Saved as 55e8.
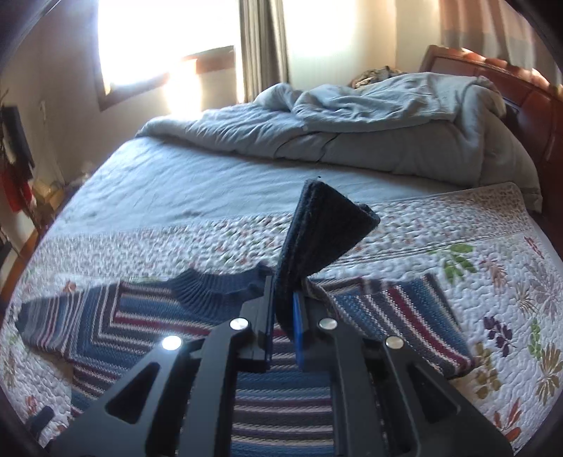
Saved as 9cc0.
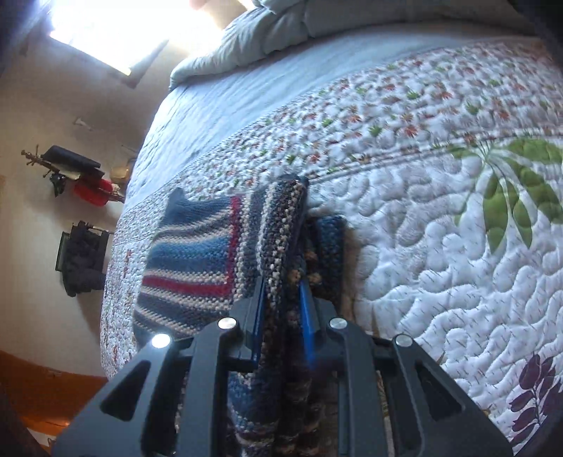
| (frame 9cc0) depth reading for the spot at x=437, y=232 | 10.8 cm |
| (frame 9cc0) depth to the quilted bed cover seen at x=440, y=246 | 10.5 cm |
